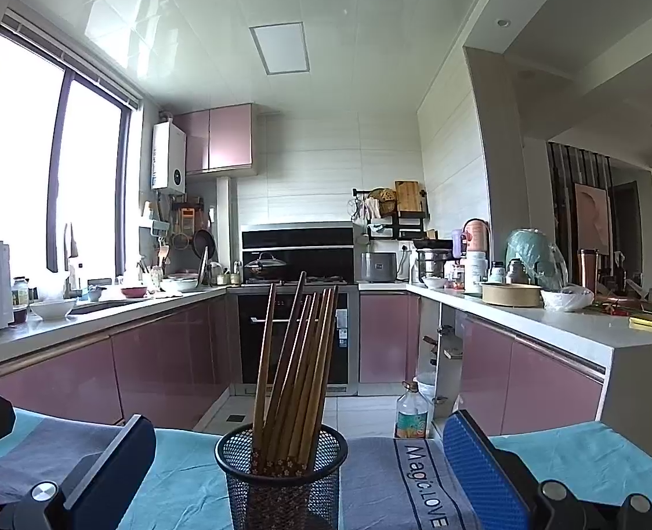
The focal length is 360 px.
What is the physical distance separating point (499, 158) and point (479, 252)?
53.9 centimetres

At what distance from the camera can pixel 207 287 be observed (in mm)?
2345

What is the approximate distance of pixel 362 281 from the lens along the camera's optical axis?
2674 millimetres

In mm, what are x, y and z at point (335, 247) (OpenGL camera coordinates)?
(78, 141, -2883)

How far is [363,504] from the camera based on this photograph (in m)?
0.269

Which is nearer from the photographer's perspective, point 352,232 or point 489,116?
point 489,116

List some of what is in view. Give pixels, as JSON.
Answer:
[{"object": "mesh cup", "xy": [282, 504]}]

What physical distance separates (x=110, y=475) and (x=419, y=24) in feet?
7.426

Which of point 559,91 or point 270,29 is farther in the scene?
point 559,91

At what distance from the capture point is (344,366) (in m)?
2.440

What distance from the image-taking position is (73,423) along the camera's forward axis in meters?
0.370

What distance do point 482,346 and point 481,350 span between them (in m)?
0.023

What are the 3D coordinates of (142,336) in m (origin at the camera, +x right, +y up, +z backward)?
(-0.720, -0.264, -1.249)

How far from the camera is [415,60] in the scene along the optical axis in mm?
2105

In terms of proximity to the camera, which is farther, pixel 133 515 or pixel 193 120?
pixel 193 120

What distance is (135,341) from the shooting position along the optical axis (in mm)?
1194

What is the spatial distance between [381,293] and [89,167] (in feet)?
6.944

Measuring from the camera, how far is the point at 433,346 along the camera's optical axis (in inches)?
78.27
